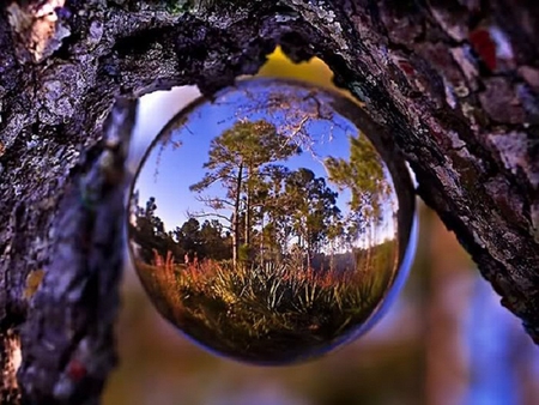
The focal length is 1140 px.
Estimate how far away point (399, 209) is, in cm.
32.8
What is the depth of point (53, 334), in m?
0.370
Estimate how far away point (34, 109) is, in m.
0.306
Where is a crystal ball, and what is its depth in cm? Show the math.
Position in the image: (271, 222)
Edge pixels: (129, 251), (412, 193)
Size in pixels = √((412 − 129)² + (251 − 193)²) = 289 px
True size ≈ 8.0 cm
Distance from the camera = focal length × true size ÷ size in pixels = 1140 × 8.0 ÷ 289 = 31.6 cm
